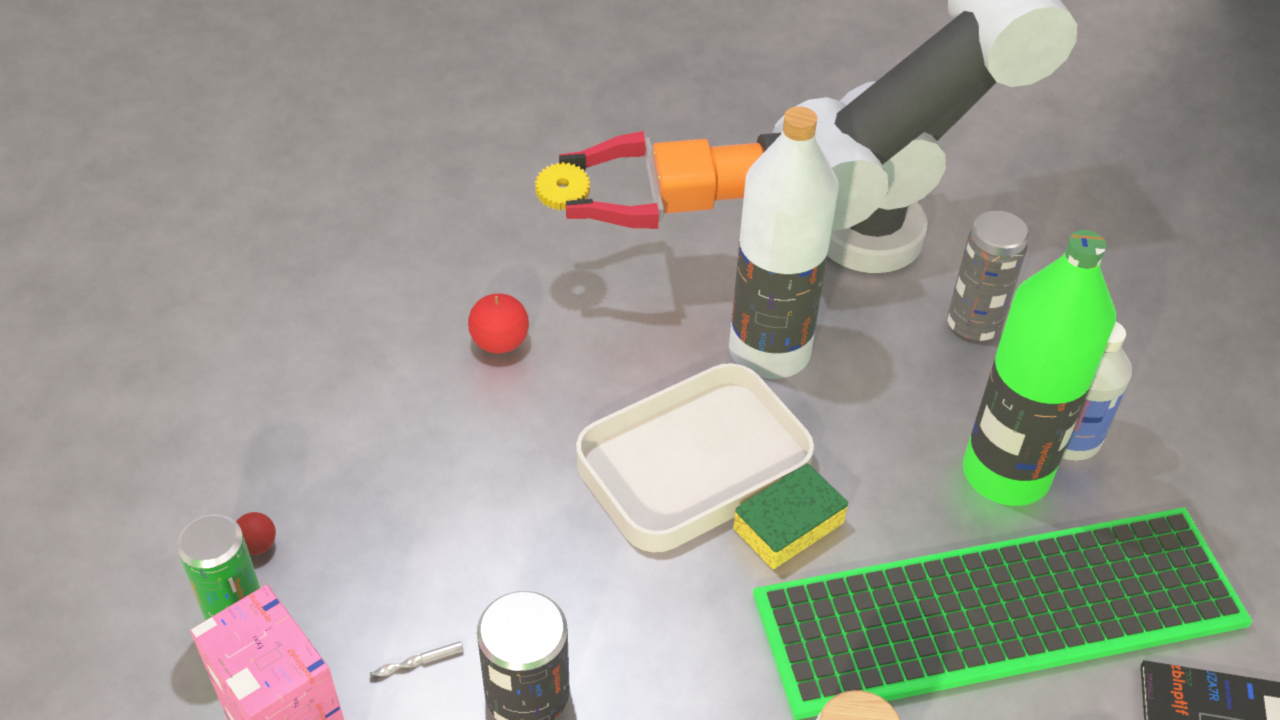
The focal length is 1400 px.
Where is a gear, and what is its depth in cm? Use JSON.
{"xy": [557, 178], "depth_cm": 144.2}
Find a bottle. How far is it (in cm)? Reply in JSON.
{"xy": [783, 251], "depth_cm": 133.5}
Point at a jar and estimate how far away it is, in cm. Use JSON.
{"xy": [988, 275], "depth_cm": 143.6}
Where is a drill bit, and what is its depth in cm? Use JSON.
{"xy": [420, 659], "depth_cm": 123.7}
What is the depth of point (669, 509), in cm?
135.5
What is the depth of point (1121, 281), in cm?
158.0
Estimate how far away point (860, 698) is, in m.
1.093
